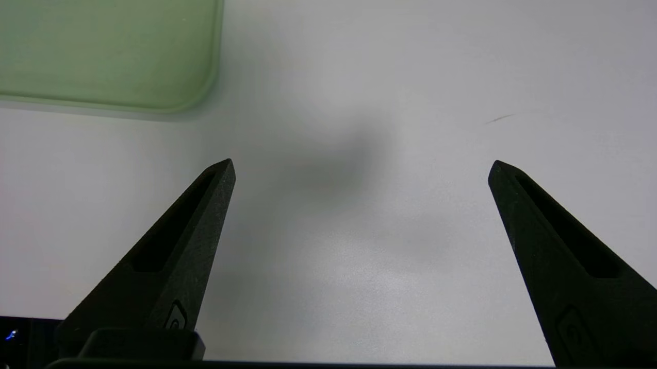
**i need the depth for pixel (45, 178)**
22.8 cm

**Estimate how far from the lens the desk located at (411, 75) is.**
23.5 cm

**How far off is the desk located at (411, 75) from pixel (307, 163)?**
9.6 cm

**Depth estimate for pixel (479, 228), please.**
23.6 cm

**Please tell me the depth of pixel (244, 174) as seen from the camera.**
23.1 cm

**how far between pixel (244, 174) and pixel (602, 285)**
20.1 cm

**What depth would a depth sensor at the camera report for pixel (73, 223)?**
22.8 cm

